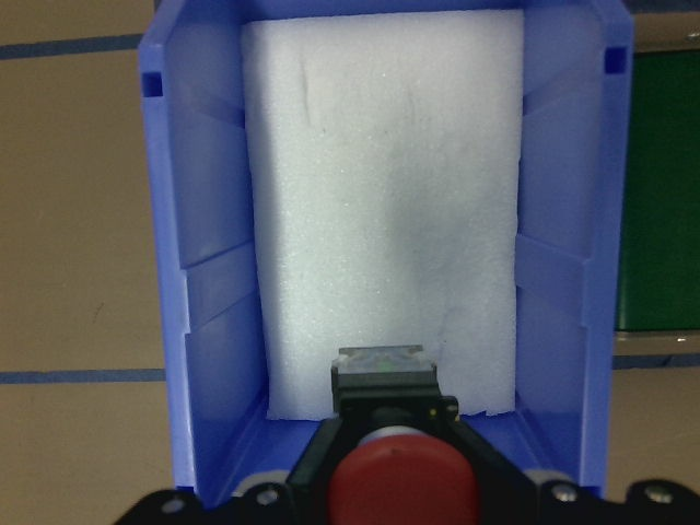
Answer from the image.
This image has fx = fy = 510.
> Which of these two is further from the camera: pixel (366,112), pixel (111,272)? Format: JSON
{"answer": "pixel (111,272)"}
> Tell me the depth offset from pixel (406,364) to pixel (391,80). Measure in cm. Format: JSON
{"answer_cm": 13.4}
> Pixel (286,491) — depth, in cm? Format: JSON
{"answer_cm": 11.6}
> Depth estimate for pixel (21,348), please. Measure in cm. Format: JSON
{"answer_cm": 38.7}
